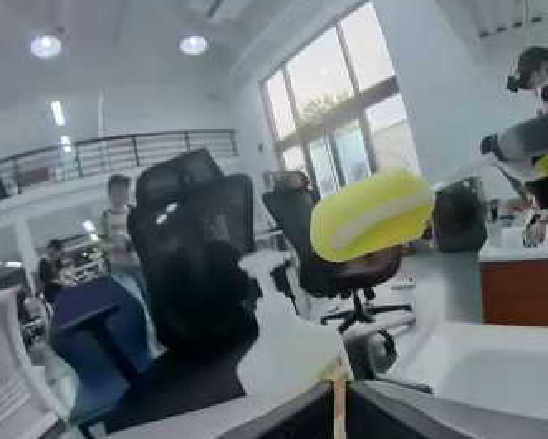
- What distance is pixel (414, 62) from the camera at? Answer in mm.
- 3126 mm.
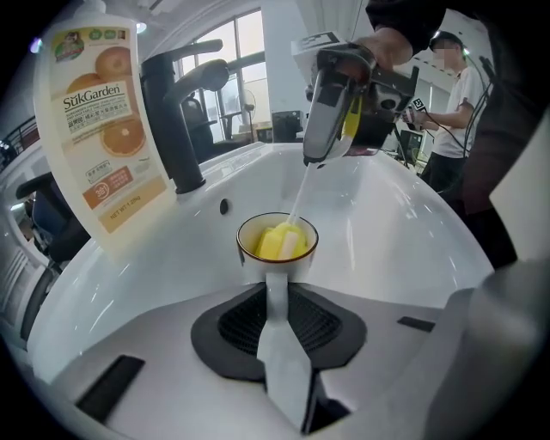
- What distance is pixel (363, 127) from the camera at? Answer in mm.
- 130 mm.
